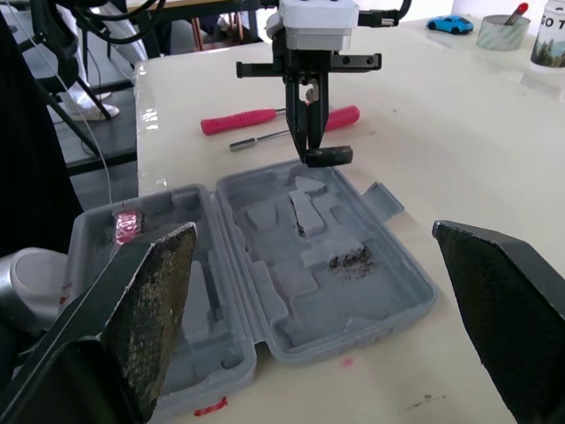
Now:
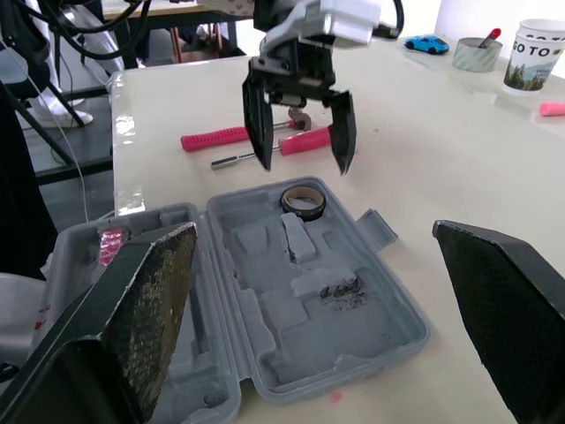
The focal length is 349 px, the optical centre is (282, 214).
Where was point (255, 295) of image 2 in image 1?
[266, 267]
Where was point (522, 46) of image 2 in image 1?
[550, 20]
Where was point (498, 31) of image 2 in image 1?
[525, 6]
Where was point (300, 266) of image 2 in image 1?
[309, 239]
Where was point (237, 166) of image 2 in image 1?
[254, 147]
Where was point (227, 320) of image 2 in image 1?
[239, 286]
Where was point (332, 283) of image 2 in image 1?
[341, 253]
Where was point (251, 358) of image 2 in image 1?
[264, 323]
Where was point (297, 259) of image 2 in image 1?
[305, 233]
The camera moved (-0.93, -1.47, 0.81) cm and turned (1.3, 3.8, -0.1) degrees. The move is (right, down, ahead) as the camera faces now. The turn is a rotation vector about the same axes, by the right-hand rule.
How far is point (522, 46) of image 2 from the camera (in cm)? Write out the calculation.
Same point in image 1: (550, 20)
Lens distortion: too large to triangulate
Estimated depth ~ 49.3 cm
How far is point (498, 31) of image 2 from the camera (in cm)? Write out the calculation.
Same point in image 1: (525, 6)
Lens distortion: too large to triangulate
Estimated depth ~ 55.1 cm
